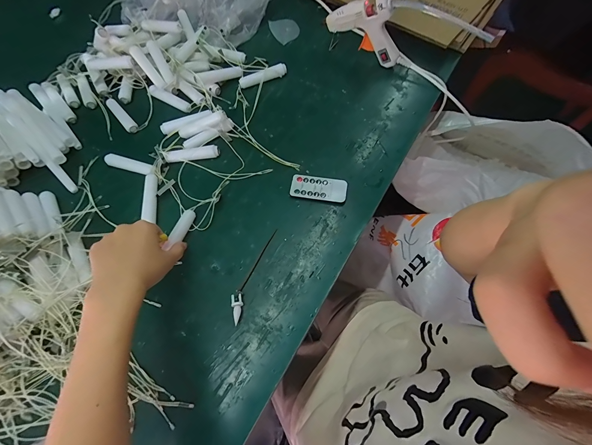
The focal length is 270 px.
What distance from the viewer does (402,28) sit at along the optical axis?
0.522 metres

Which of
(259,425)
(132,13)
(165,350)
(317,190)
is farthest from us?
(259,425)

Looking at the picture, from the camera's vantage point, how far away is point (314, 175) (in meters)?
0.429

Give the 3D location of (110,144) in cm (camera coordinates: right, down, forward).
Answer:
(-33.2, -13.9, 48.7)

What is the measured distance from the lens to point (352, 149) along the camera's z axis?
1.486 ft

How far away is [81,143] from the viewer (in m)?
0.487

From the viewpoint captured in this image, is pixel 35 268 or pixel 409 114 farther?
pixel 409 114

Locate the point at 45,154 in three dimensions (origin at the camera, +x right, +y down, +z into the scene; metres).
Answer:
(-0.402, -0.109, 0.438)

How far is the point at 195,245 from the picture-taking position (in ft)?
1.306

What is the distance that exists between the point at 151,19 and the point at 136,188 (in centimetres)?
36.2

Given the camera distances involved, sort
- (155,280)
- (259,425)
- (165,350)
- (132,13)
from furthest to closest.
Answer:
(259,425) → (132,13) → (165,350) → (155,280)

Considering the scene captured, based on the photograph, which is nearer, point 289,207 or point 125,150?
point 289,207

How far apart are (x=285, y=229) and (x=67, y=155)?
406 mm

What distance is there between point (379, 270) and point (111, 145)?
2.417 ft

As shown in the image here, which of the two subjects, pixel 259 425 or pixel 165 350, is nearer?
pixel 165 350

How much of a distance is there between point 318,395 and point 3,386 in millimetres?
467

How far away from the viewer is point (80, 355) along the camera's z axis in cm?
22.9

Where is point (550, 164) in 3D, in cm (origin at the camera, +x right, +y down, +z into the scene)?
(64.1, -14.7, 68.6)

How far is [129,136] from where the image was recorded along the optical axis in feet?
1.605

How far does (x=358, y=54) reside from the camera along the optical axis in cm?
52.4

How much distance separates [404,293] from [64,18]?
41.59 inches

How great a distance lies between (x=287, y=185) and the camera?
424mm

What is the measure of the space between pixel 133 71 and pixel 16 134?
21.7 cm
